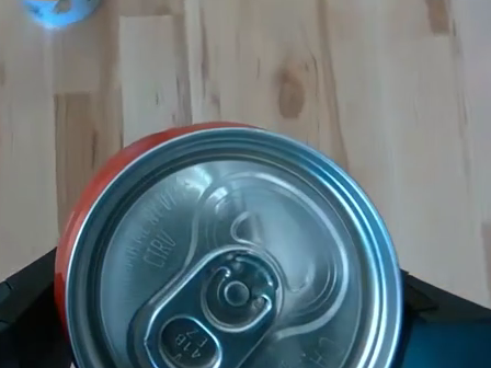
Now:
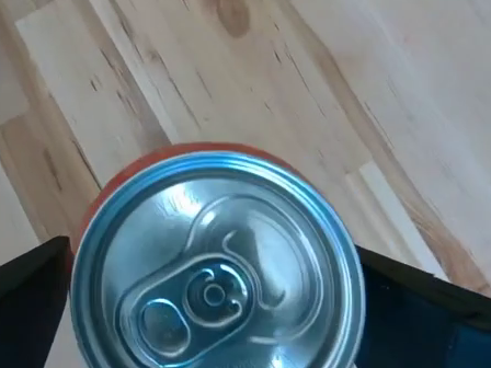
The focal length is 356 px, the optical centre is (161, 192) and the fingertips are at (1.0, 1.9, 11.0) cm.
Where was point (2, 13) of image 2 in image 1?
[112, 5]
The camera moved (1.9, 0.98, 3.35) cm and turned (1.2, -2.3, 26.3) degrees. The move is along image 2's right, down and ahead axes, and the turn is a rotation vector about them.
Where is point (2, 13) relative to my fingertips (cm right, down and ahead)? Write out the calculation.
In image 1: (112, 5)
Lens distortion: small
Without the rotation = (112, 5) rotated by (-1.2, 2.3, -26.3) degrees = (52, 53)
Shift in x = 52 - 2 = 50 px
Pixels from centre = 52 - 161 = -109 px
Depth = (focal length · move right - pixels from centre · move ahead) / shift = (356 · 1.9 - (-109) · 3.35) / 50 = (676.4 - (-365.15)) / 50 = 1041.55 / 50 = 20.8 cm
Right of the camera ≈ -9.4 cm
Down from the camera ≈ -10.6 cm
Offset = (right, down, depth) - fingertips = (-9.4, -10.6, 20.8) - (1.0, 1.9, 11.0) = (-10.4, -12.5, 9.8) cm
Would closing now pinch that exact spot? no
